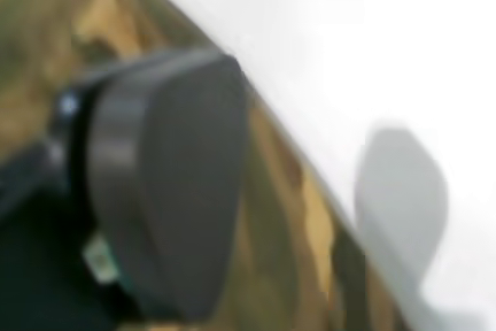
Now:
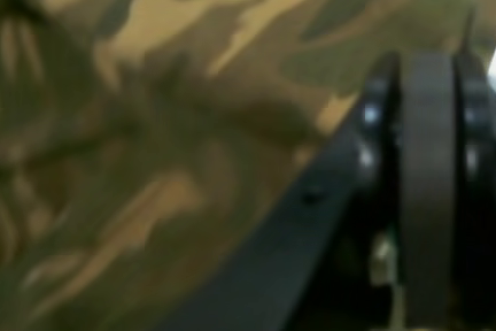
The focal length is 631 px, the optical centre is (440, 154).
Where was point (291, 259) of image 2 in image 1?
on the gripper
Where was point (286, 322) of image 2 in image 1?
on the gripper
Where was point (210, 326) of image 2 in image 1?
on the gripper
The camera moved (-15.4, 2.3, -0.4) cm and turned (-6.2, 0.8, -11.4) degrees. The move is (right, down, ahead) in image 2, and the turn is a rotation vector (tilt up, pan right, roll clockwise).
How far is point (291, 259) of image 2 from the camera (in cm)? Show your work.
In image 1: it moves with the camera, so can't triangulate
Estimated depth ≈ 7.3 cm
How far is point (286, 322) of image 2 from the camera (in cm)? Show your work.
In image 1: it moves with the camera, so can't triangulate
Estimated depth ≈ 6.4 cm
